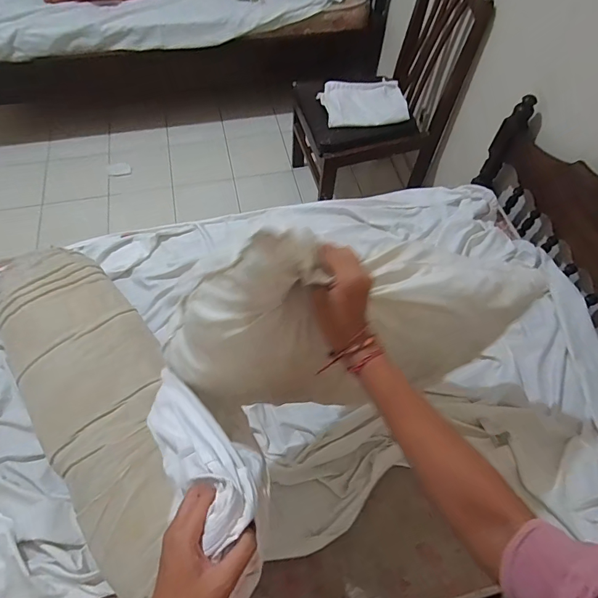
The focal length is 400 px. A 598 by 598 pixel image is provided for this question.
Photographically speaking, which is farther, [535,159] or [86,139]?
[86,139]

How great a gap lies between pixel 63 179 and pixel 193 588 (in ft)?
7.038

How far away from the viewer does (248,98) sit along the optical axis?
2199 mm

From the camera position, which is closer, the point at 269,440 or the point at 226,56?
the point at 269,440

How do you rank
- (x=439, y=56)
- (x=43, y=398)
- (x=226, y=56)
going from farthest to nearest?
1. (x=226, y=56)
2. (x=439, y=56)
3. (x=43, y=398)

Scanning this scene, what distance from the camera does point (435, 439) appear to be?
380 mm

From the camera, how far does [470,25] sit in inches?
52.88

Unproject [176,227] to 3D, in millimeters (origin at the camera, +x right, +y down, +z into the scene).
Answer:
(-356, -208, 1167)

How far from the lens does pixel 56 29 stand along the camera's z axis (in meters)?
1.712

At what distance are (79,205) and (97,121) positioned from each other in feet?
1.714

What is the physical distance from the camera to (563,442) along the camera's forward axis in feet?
2.844

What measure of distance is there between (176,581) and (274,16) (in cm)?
220.6

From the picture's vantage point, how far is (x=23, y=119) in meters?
2.087

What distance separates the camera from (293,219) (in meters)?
1.194

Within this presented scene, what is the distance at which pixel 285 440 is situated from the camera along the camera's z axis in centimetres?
89.5

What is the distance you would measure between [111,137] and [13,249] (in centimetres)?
80.8

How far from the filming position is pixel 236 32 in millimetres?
1908

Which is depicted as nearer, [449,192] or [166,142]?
[449,192]

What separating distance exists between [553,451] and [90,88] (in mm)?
2329

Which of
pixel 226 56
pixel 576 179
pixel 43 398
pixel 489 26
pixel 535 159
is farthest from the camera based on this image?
pixel 226 56

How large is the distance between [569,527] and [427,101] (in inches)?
60.59

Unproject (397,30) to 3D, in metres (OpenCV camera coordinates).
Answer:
(0.480, -1.303, 1.957)

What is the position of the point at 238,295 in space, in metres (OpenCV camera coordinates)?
(-0.064, -0.004, 0.426)
